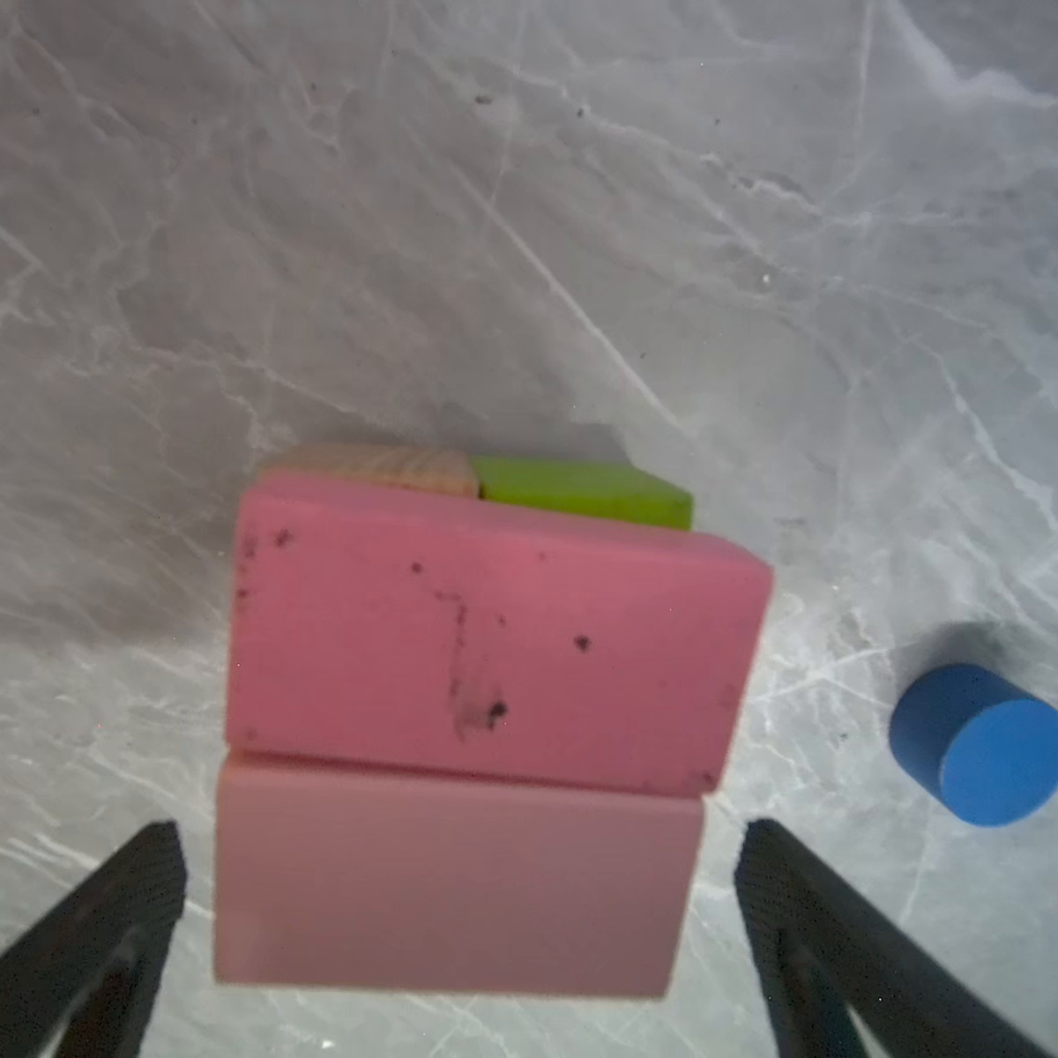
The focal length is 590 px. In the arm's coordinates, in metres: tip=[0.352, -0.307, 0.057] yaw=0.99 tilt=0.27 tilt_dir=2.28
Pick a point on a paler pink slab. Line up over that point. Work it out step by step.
Paler pink slab: pixel (454, 889)
Spot straight below the gripper: (457, 862)
Error right in the picture ≈ -0.002 m
Error up in the picture ≈ 0.011 m, ignoring height (the point only appears below the landing spot because of the viewpoint)
Picture right, in the arm's axes = (cos(yaw), sin(yaw)) = (cos(0.99), sin(0.99)) = (0.549, 0.836)
Picture up, in the arm's axes = (-sin(yaw), cos(yaw)) = (-0.836, 0.549)
Move = error right * picture right + error up * picture up = -0.002 * (0.549, 0.836) + 0.011 * (-0.836, 0.549) = (-0.010, 0.004) m
New position = tip + move = (0.352, -0.307) + (-0.010, 0.004) = (0.342, -0.303) m
Distance to move = sqrt((-0.010)^2 + 0.004^2) = 0.011 m
Lined up already (within 0.02 m)? 0.011 < 0.02, so yes
